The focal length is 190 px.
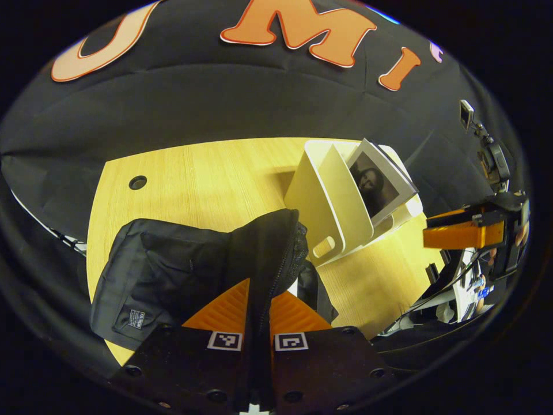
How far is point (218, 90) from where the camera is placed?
0.358 m

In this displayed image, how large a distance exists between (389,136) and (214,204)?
902 mm

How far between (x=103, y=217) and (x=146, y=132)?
0.293 m

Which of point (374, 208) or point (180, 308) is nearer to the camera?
point (180, 308)

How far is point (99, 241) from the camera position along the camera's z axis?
282mm

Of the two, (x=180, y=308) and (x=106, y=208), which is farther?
(x=106, y=208)

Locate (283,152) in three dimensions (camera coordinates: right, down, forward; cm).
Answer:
(2.5, -20.8, 59.0)

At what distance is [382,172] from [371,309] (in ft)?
1.256

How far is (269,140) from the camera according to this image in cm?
60.5

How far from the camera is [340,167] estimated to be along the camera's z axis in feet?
1.233

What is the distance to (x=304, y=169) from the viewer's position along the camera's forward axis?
36.4cm

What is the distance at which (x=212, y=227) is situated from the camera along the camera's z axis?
0.392 metres

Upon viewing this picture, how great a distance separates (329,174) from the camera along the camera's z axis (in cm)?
41.6

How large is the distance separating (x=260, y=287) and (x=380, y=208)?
1.099ft

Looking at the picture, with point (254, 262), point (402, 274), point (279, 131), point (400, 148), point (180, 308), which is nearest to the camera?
point (254, 262)

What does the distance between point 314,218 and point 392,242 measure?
0.350 m

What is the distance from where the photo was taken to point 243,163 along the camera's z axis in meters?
0.521

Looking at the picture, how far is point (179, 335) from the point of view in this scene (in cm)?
5.6

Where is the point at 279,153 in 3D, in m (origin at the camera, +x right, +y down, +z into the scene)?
(0.013, -0.201, 0.582)

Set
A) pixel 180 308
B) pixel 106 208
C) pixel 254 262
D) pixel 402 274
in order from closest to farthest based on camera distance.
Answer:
pixel 254 262, pixel 180 308, pixel 106 208, pixel 402 274

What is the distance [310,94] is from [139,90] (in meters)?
0.469

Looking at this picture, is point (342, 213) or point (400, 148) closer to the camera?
point (342, 213)

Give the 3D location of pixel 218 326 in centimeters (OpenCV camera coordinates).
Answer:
(-2.8, 7.1, 7.4)
